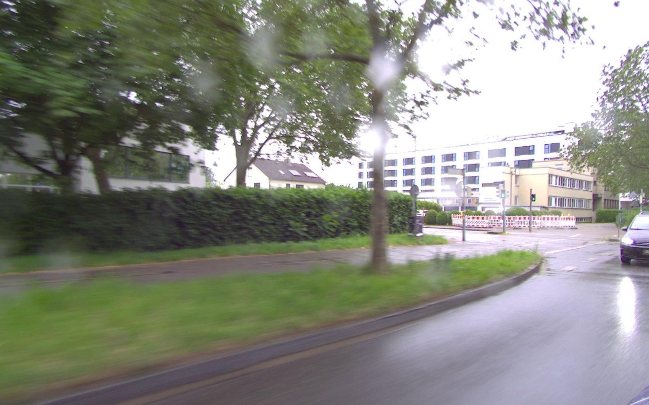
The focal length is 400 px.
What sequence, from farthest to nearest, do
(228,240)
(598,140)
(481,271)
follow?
1. (598,140)
2. (228,240)
3. (481,271)

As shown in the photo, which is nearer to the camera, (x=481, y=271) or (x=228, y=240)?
(x=481, y=271)

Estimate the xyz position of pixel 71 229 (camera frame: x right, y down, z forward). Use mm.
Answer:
(-7942, 816, 12341)

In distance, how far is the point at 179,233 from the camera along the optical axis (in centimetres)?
1428

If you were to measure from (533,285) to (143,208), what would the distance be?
39.5 feet

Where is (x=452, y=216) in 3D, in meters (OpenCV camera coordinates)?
(12.17, 1.30, 38.60)

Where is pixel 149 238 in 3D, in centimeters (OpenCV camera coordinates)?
(-613, 122, 1385)

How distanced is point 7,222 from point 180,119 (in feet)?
18.8

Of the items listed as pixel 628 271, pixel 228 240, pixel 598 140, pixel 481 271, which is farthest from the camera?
pixel 598 140

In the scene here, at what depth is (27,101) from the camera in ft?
33.3

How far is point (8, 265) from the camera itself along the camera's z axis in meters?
8.97

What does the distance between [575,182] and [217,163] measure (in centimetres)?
6052

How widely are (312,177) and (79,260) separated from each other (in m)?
65.2

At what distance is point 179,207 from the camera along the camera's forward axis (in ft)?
46.8

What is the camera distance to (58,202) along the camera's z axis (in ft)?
40.0

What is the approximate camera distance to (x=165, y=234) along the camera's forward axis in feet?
46.4

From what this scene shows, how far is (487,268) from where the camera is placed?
9.44 meters

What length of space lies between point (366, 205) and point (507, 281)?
11.6 metres

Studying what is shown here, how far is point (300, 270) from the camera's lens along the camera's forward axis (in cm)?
866

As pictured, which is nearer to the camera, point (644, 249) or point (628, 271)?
point (628, 271)

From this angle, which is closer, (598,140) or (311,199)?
(311,199)

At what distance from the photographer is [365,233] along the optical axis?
66.8 feet

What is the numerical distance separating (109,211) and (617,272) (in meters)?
15.1
